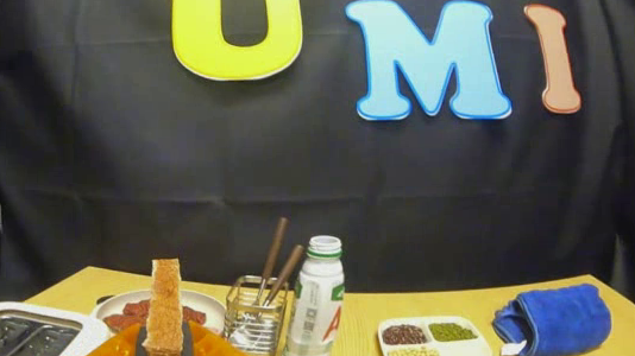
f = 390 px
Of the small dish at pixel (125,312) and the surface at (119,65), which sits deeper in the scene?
surface at (119,65)

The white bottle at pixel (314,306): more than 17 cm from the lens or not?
yes

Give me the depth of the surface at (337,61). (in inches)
30.1

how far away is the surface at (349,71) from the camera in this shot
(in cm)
76.6

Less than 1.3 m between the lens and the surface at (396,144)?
yes

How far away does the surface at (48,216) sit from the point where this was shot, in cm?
74.3

